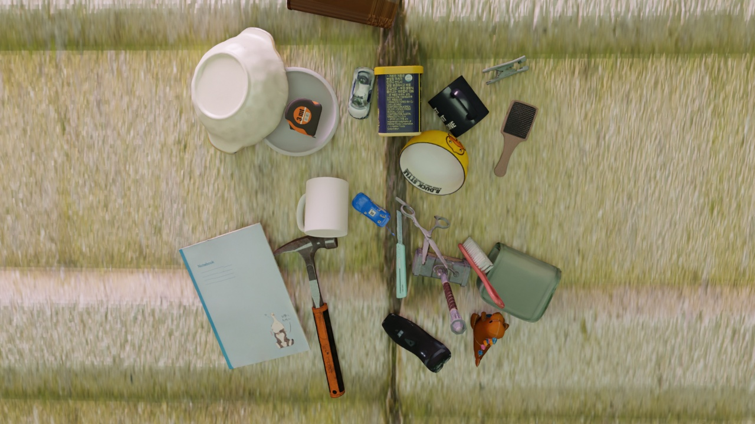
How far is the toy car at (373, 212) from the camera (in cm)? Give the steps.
Opposite edges: (352, 199), (387, 226)
True size across the line of sight ≈ 7.8 cm
Size in the image = √((387 − 352)² + (226 − 199)²) = 44 px
Focal length ≈ 540 px
Depth = focal length × true size / size in the image = 540 × 7.8 / 44 = 95.7 cm
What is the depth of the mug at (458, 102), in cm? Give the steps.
Opposite edges: (444, 88), (473, 126)
True size across the line of sight ≈ 8.0 cm
Size in the image = √((473 − 444)² + (126 − 88)²) = 48 px
Depth = focal length × true size / size in the image = 540 × 8.0 / 48 = 90.0 cm
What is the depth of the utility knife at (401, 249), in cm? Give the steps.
Opposite edges: (400, 211), (400, 298)
True size across the line of sight ≈ 16.0 cm
Size in the image = 298 − 211 = 87 px
Depth = focal length × true size / size in the image = 540 × 16.0 / 87 = 99.3 cm
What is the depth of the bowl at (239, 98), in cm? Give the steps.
Opposite edges: (218, 43), (260, 142)
True size across the line of sight ≈ 17.8 cm
Size in the image = √((260 − 218)² + (142 − 43)²) = 108 px
Depth = focal length × true size / size in the image = 540 × 17.8 / 108 = 89.0 cm
